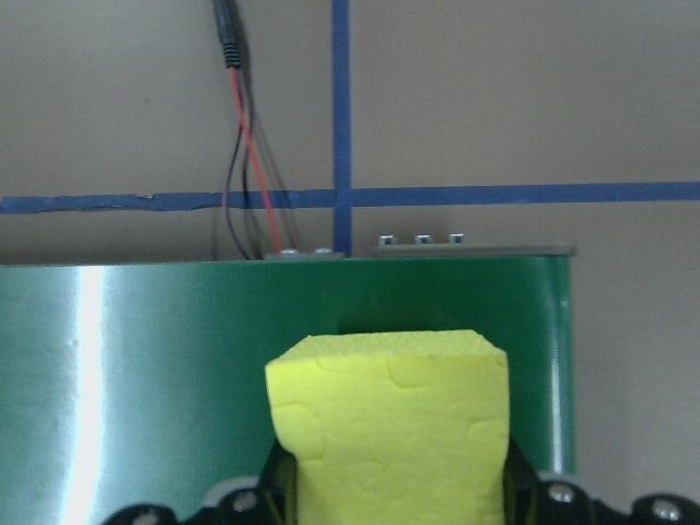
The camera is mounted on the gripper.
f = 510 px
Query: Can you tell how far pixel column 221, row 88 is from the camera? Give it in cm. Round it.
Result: about 29 centimeters
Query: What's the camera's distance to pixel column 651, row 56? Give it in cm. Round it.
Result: about 28 centimeters
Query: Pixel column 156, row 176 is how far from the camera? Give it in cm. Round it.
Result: about 29 centimeters
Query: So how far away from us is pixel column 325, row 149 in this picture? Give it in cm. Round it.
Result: about 29 centimeters
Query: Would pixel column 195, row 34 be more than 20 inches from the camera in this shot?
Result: no
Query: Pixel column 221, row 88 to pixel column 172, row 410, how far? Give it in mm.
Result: about 183 millimeters
